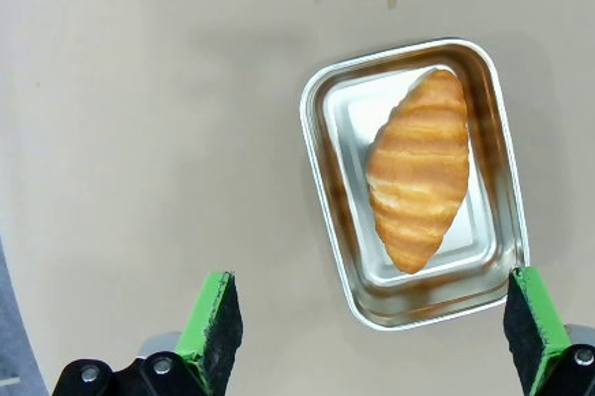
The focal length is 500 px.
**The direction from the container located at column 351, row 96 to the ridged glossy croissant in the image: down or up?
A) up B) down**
B)

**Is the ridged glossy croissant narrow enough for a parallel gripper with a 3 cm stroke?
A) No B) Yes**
A)

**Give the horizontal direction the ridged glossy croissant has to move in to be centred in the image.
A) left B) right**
A)

